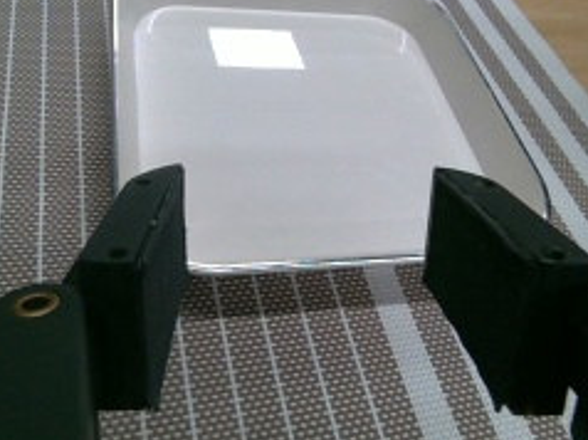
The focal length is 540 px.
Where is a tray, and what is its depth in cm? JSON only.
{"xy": [300, 85], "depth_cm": 22.9}
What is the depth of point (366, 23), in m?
0.266
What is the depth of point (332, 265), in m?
0.162
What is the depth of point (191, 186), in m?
0.187
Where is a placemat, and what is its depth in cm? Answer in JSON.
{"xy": [322, 379], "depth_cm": 15.5}
